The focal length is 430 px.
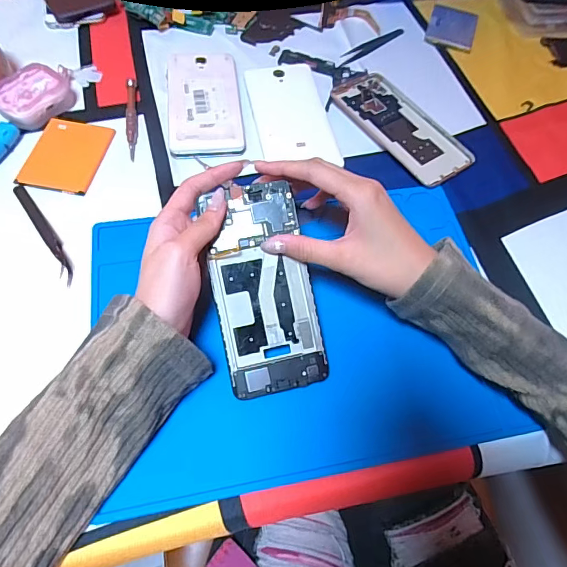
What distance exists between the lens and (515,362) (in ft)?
0.943

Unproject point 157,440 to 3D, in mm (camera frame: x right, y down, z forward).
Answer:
(-87, 108, 303)

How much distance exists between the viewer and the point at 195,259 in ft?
0.912

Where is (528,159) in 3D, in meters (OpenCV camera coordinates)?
(0.254, -0.128, 0.443)

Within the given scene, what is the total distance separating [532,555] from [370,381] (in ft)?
3.283

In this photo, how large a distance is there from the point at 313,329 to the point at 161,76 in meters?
0.330

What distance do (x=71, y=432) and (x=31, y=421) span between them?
22 millimetres

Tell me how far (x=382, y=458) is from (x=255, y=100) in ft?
1.173

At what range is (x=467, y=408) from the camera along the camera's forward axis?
32.3 centimetres

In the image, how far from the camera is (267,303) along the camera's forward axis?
31.9 centimetres

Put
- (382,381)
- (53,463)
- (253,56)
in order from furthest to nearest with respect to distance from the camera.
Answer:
(253,56) → (382,381) → (53,463)

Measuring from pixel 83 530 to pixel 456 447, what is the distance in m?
0.253

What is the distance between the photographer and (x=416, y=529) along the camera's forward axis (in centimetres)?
41.2

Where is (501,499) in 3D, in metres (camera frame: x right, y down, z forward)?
(0.528, 0.522, 1.053)

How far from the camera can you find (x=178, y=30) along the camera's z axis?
503 mm

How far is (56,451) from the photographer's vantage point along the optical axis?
25.1 centimetres

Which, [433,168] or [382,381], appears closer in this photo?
[382,381]

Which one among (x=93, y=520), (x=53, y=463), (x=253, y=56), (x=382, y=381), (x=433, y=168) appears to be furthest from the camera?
(x=253, y=56)

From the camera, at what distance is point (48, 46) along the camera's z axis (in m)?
0.474

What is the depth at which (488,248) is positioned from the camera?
0.393 meters

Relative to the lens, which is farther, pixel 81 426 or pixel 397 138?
pixel 397 138

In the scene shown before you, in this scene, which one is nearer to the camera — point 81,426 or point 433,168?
point 81,426
